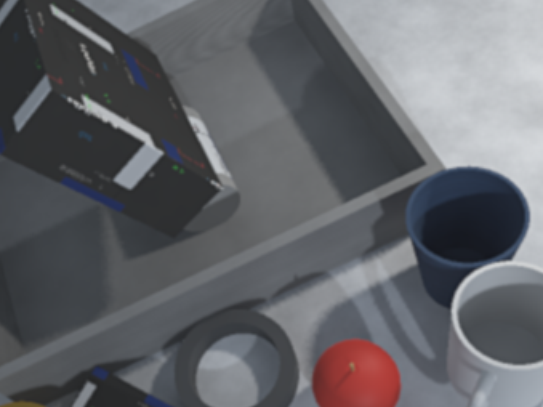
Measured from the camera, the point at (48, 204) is 72.9 centimeters away.
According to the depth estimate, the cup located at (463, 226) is 60.1 centimeters from the camera.
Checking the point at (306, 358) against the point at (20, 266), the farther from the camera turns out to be the point at (20, 266).
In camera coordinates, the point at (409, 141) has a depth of 60.8 centimeters.
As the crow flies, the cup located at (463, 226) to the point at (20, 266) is 41.4 centimeters.
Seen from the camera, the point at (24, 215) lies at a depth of 72.7 centimeters.
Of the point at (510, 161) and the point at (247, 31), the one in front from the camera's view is the point at (510, 161).
